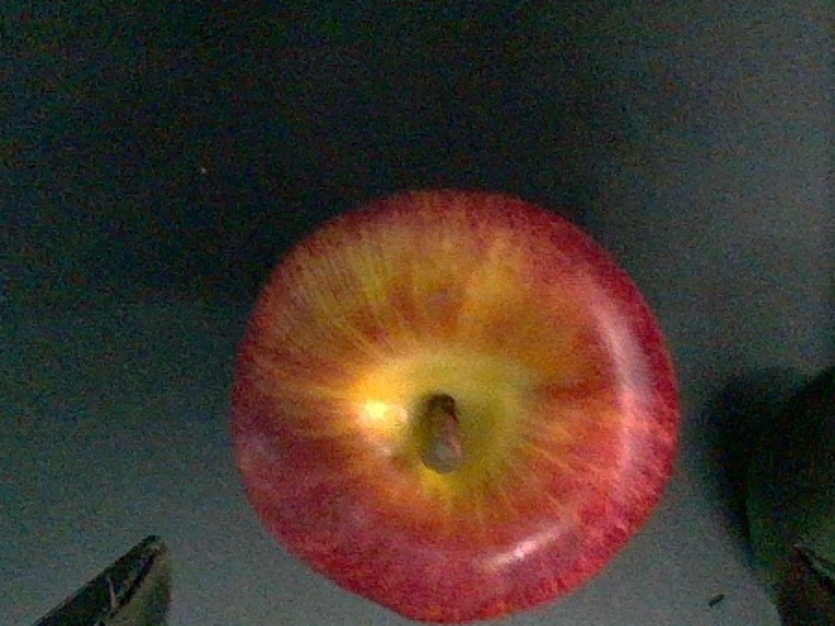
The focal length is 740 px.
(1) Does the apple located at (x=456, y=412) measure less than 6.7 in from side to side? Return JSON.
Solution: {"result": true}
